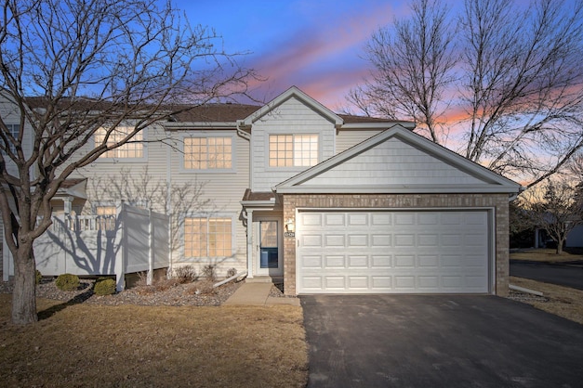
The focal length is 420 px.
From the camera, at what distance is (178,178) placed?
613 inches

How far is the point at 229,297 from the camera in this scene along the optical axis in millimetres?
11453

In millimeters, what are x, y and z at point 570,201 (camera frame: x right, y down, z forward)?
(20060, 566, 30385)

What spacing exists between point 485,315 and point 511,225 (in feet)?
87.9

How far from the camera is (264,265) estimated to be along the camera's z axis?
15203 millimetres

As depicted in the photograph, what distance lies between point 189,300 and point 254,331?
3924 mm

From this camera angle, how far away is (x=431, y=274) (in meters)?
11.6

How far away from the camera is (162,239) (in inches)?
578

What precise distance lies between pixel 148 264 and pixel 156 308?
398cm

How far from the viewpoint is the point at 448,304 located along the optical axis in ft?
33.5

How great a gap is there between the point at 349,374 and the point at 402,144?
7.63 metres

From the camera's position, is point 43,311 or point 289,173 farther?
point 289,173

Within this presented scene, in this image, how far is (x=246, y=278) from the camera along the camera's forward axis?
47.6 ft

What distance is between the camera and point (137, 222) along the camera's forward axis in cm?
1258

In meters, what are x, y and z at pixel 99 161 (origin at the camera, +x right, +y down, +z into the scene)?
(-7.07, -1.22, 15.57)

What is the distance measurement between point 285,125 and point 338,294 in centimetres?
652

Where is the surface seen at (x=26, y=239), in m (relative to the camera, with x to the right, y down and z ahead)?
(-4.76, 0.81, 7.58)

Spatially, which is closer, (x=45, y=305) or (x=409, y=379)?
(x=409, y=379)

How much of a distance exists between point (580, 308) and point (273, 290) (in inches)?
306

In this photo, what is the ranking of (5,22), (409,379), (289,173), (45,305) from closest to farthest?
(409,379), (5,22), (45,305), (289,173)

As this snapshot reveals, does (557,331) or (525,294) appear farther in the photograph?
(525,294)

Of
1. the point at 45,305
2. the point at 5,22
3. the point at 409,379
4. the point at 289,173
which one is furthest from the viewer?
the point at 289,173

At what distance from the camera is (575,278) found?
17.0 m
